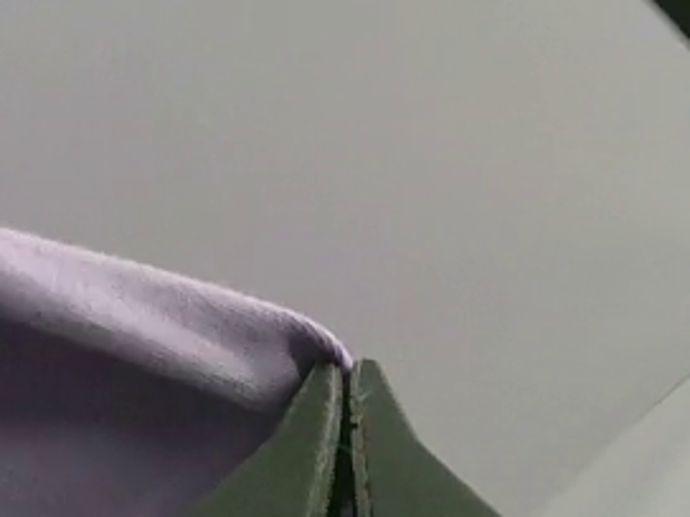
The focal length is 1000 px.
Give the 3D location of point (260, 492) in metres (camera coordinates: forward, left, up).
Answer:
(0.093, 0.008, -0.022)

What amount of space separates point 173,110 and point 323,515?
752mm

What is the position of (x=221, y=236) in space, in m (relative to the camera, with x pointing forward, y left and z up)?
(0.827, 0.102, 0.018)

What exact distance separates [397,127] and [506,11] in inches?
5.15

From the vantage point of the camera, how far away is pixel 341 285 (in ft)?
2.737

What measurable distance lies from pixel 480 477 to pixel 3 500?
72.3 cm

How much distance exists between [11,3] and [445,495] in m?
0.793

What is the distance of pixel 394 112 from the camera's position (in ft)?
2.689

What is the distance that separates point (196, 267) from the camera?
2.722ft

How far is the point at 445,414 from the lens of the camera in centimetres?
85.0

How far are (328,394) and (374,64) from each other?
2.334ft

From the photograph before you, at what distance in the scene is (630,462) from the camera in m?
0.809

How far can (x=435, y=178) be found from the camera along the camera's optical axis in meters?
0.827

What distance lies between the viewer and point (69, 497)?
170 mm

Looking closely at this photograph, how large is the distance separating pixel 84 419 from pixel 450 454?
71.5cm

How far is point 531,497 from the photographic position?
33.88 inches

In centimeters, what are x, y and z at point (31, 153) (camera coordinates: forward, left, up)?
(81.5, 25.6, 8.6)

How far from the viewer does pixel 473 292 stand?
838 millimetres
